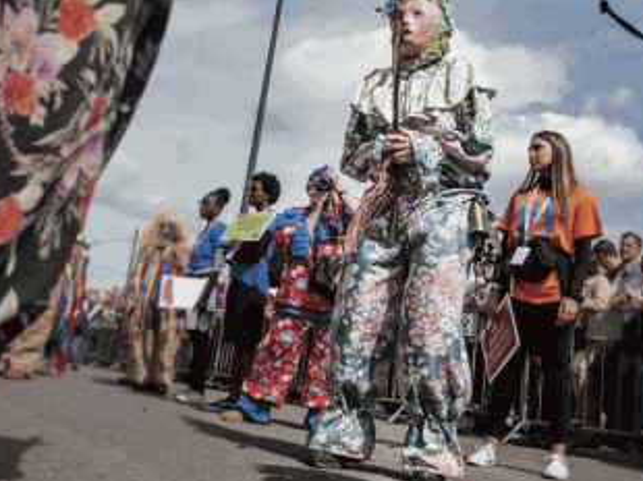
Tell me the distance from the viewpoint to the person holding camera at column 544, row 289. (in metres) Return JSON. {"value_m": 3.83}
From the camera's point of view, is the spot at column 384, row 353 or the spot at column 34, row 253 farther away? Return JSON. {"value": "spot at column 384, row 353"}
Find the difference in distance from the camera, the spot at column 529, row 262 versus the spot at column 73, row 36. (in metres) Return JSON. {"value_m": 2.43}
